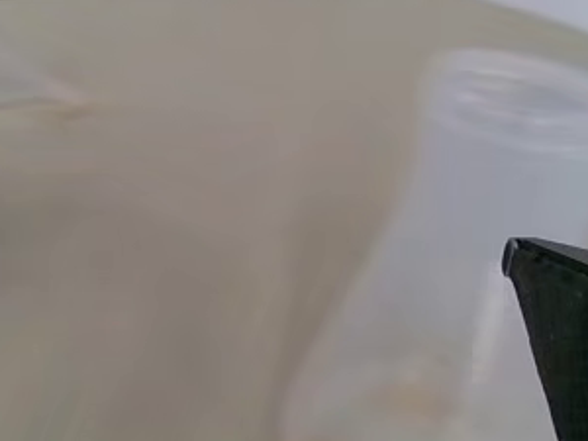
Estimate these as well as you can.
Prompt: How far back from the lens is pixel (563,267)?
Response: ~0.092 m

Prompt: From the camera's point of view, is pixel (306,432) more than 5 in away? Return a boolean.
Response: true

